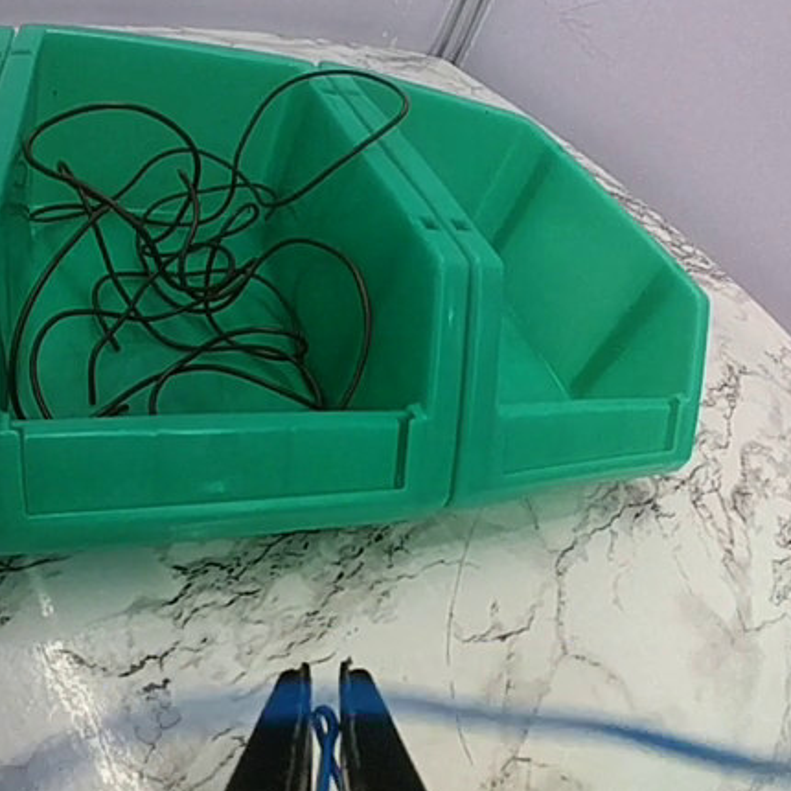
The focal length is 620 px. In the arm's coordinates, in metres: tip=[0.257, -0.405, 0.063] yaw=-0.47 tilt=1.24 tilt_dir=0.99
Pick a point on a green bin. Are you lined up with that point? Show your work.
Green bin: pixel (217, 471)
Spot straight below the gripper: (254, 750)
Error right in the image ≈ -0.020 m
Error up in the image ≈ 0.052 m
Image right, in the arm's axes = (cos(yaw), sin(yaw)) = (cos(-0.47), sin(-0.47)) = (0.892, -0.453)
Image up, in the arm's axes = (-sin(yaw), cos(yaw)) = (0.453, 0.892)
Move = error right × image right + error up × image up = -0.020 × (0.892, -0.453) + 0.052 × (0.453, 0.892) = (0.006, 0.055) m
Target = tip + move = (0.257, -0.405) + (0.006, 0.055) = (0.263, -0.350) m
Length of the move = √(0.006² + 0.055²) = 0.055 m
Lined up (within 0.02 m)? 0.055 ≥ 0.02, so no
